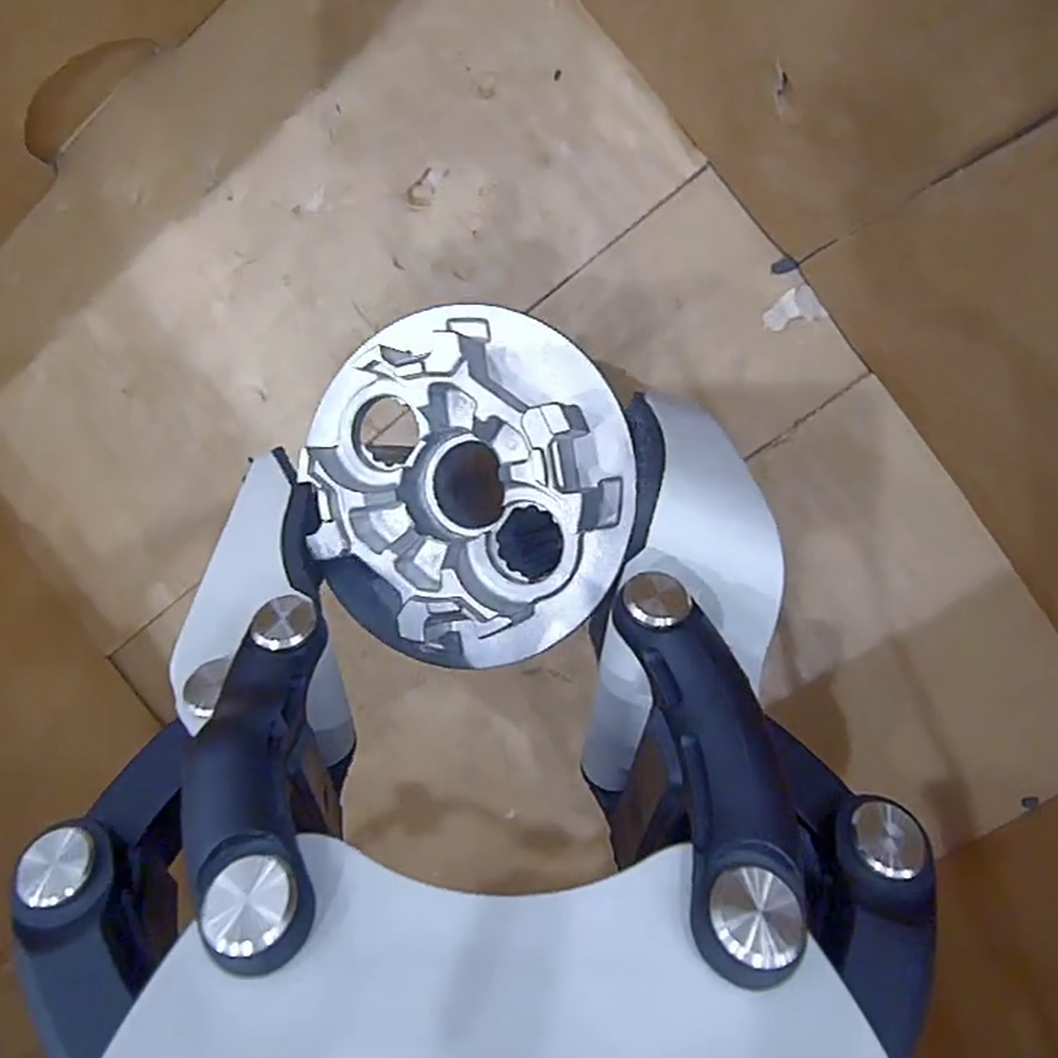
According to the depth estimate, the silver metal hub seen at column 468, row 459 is 4.4 inches from the camera.
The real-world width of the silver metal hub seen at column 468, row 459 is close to 2.0 inches.
